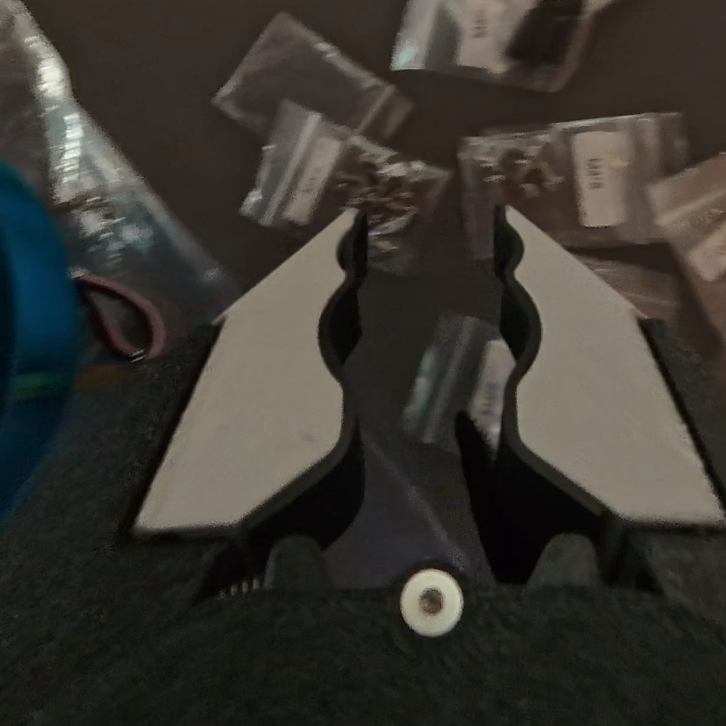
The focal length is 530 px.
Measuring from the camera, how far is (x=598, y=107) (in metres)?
0.147

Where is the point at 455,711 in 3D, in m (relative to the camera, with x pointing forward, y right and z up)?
(0.050, 0.009, -0.028)

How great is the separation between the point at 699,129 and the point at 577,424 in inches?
5.02

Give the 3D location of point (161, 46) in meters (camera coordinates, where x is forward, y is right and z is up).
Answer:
(0.185, -0.072, 0.117)

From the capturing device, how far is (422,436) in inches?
6.63

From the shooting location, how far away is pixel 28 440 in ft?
0.464

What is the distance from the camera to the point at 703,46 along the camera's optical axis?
0.137m

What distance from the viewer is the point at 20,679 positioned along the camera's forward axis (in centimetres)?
6.1

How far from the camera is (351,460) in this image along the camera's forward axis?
77 mm

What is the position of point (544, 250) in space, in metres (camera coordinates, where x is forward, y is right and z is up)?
(0.106, 0.040, 0.025)

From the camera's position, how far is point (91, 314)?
193 mm

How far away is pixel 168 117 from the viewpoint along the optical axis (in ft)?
0.610

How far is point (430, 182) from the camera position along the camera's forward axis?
163mm
